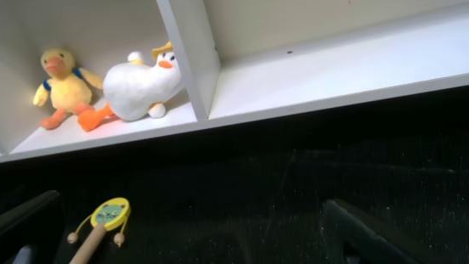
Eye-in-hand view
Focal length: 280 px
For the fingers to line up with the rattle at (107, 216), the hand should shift 11.4 centimeters left.
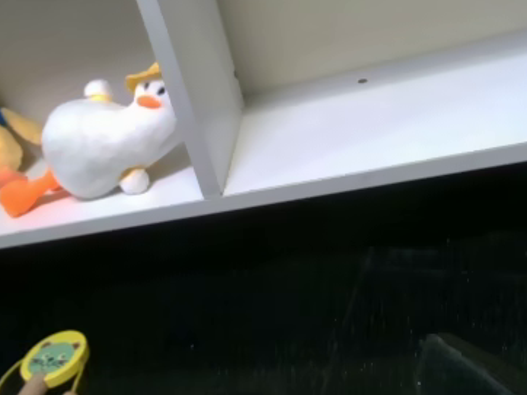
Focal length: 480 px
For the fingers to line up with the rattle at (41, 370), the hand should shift 11.7 centimeters left.
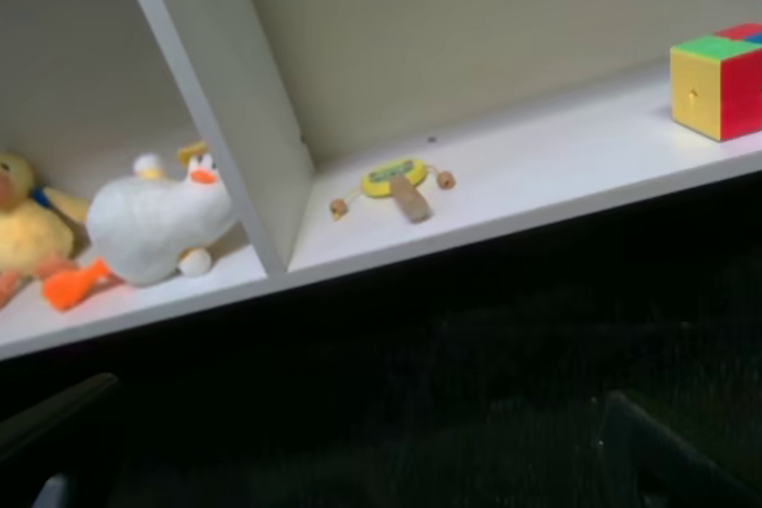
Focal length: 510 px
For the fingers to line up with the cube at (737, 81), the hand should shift 20.1 centimeters right.
